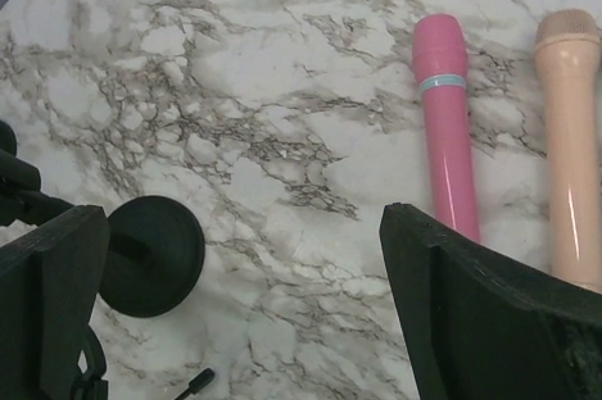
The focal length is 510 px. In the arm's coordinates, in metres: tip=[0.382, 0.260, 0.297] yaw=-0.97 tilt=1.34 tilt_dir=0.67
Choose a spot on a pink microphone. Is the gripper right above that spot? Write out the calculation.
Pink microphone: pixel (444, 135)
Going straight down, the gripper lands at: (356, 327)
Error right in the image ≈ 0.085 m
Error up in the image ≈ 0.135 m
Image right, in the arm's axes = (cos(yaw), sin(yaw)) = (cos(-0.97), sin(-0.97)) = (0.565, -0.825)
Image up, in the arm's axes = (-sin(yaw), cos(yaw)) = (0.825, 0.565)
Move = error right * image right + error up * image up = 0.085 * (0.565, -0.825) + 0.135 * (0.825, 0.565) = (0.159, 0.006) m
Target = tip + move = (0.382, 0.260) + (0.159, 0.006) = (0.541, 0.266) m
Distance to move = sqrt(0.159^2 + 0.006^2) = 0.159 m
Lined up (within 0.02 m)? 0.159 >= 0.02, so no
